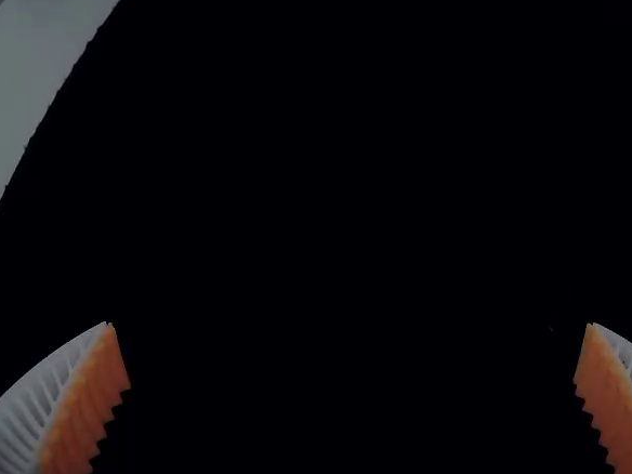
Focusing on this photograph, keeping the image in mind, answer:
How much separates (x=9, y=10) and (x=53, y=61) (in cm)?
16.6

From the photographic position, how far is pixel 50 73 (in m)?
0.406

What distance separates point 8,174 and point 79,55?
0.416ft

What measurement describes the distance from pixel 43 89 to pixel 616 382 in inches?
16.66

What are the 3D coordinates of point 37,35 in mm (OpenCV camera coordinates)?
(-256, -182, 448)

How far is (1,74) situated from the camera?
1.367ft

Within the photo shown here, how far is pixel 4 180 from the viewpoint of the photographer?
0.340 metres

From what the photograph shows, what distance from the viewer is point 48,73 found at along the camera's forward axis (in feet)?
1.337

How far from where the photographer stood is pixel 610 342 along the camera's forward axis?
0.356 ft

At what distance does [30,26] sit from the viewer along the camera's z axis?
46.0cm

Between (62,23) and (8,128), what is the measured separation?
0.457ft

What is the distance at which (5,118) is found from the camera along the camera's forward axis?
1.244 ft

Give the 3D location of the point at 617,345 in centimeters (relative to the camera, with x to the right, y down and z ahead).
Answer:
(6.1, 2.2, 10.7)

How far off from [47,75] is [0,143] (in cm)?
7.5

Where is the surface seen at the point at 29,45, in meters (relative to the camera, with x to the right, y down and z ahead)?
(-0.257, -0.168, 0.438)

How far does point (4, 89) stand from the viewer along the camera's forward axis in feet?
1.320

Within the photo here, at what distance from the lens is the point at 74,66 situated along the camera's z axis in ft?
1.325

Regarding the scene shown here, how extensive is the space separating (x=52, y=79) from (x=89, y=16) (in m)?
0.090
